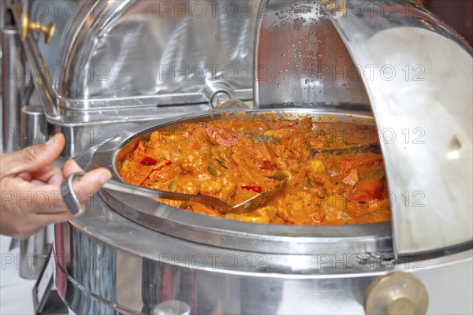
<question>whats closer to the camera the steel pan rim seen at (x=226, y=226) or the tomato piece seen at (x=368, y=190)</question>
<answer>steel pan rim</answer>
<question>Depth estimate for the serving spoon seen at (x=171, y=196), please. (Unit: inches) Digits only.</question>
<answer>41.9</answer>
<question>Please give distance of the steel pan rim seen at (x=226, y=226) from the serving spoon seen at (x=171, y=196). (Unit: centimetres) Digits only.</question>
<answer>10.8</answer>
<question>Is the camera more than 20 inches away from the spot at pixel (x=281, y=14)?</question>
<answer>Yep</answer>
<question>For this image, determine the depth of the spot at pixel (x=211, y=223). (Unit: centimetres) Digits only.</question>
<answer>99.0</answer>
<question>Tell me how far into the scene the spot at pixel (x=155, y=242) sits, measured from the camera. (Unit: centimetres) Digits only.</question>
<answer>100.0</answer>
